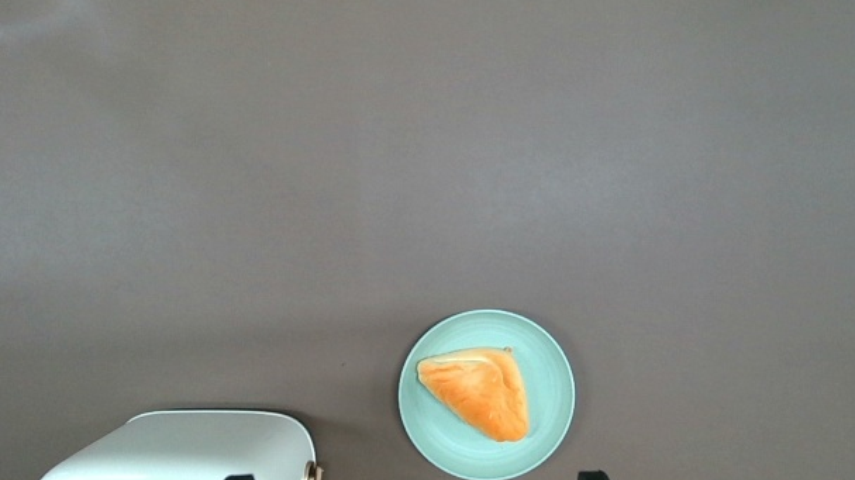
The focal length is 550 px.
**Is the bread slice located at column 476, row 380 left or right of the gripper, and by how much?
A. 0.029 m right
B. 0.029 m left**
A.

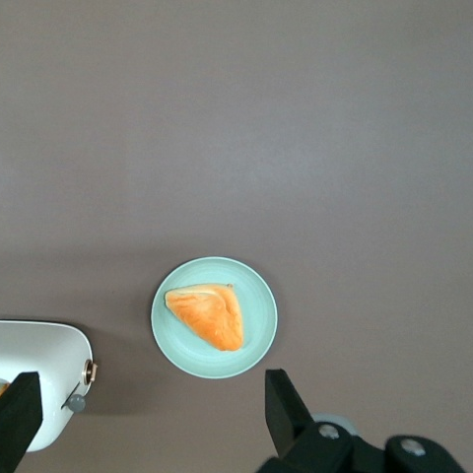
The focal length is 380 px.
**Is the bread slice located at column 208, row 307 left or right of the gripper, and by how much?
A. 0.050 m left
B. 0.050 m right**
B.

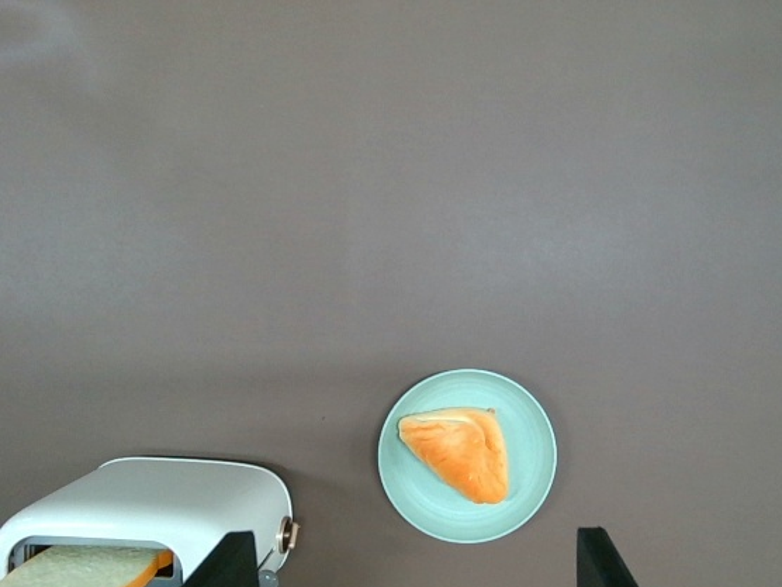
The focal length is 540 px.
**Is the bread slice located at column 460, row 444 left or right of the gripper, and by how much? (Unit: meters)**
0.012 m right.

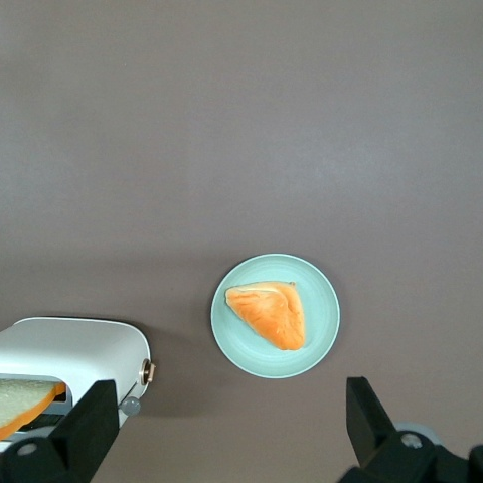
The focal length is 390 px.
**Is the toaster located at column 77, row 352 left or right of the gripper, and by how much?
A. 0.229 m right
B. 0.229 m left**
B.

